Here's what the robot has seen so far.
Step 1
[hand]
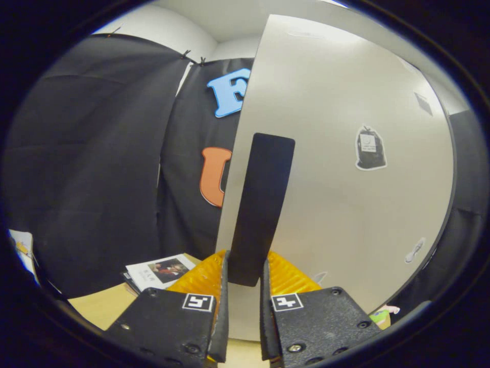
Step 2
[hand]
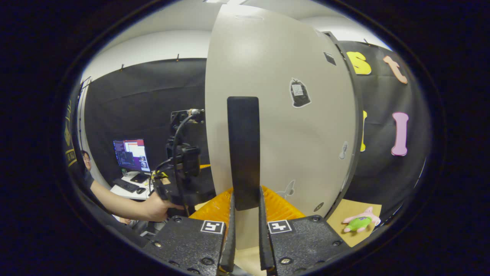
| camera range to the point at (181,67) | 95cm. |
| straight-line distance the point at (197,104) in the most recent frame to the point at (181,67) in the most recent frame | 53cm. |
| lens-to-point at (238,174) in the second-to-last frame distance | 17cm. |
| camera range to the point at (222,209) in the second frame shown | 9cm. |
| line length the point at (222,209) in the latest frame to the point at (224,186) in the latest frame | 5cm. |
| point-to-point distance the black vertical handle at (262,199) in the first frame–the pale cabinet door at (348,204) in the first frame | 11cm. |
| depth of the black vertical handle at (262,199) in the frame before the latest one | 12cm. |
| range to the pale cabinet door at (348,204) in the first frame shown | 16cm. |
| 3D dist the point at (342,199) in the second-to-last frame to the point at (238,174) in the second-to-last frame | 12cm. |
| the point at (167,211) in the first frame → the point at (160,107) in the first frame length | 69cm. |
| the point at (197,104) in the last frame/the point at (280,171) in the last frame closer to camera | The point at (280,171) in the last frame. |
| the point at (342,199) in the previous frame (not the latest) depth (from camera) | 16cm. |
